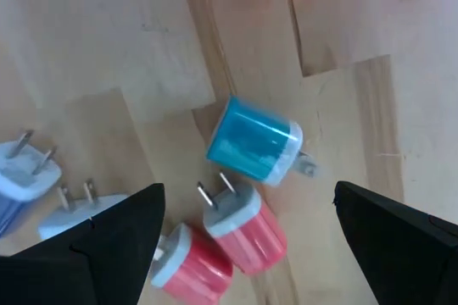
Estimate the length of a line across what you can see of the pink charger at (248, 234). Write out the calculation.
True size ≈ 4.4 cm
Edges: (220, 194), (270, 266)
Size in pixels = √((270 − 220)² + (266 − 194)²) = 88 px
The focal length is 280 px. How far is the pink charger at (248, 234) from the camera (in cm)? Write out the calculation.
Distance = focal length × true size ÷ size in pixels = 280 × 4.4 ÷ 88 = 14.0 cm
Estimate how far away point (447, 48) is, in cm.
13.6
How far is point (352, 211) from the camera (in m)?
0.095
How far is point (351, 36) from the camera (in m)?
0.133
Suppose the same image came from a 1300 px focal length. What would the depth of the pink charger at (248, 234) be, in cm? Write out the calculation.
Distance = focal length × true size ÷ size in pixels = 1300 × 4.4 ÷ 88 = 65.0 cm
